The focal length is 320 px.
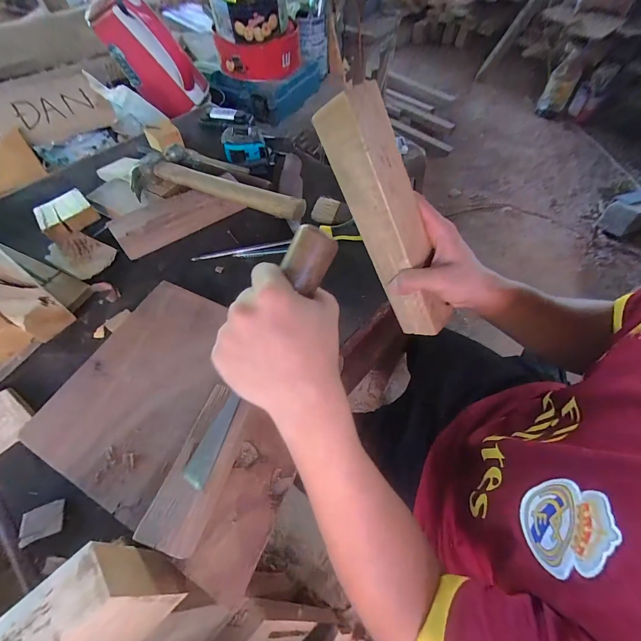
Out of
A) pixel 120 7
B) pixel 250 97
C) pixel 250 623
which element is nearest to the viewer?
pixel 250 623

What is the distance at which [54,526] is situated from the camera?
285 millimetres

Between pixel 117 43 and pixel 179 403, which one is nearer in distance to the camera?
pixel 179 403

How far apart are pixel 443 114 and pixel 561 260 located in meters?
1.25

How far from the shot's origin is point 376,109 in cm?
26.4

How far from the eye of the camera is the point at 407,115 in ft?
5.52

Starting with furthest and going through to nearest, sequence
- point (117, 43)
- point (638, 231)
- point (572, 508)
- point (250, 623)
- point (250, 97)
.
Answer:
1. point (638, 231)
2. point (250, 97)
3. point (117, 43)
4. point (250, 623)
5. point (572, 508)

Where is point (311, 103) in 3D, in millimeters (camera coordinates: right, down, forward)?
(-30, -724, 1071)

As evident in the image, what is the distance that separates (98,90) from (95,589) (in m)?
0.81

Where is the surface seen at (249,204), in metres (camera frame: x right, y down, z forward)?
(-0.098, -0.159, 0.440)

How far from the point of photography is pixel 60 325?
36.8 centimetres

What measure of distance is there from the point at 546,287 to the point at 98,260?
1708 mm

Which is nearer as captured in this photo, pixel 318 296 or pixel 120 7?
pixel 318 296

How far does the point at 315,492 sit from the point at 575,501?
0.518 ft

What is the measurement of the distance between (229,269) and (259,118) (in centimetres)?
63.4

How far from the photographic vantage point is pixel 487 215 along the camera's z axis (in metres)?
1.67

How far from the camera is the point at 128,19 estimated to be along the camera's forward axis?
0.58 m

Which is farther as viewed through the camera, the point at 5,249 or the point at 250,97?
the point at 250,97

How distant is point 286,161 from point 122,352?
1.251 feet

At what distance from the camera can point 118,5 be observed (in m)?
0.57

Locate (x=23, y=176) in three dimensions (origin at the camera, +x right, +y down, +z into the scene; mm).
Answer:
(-525, -255, 568)

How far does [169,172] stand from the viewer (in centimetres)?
47.3

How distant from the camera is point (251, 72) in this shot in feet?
2.45
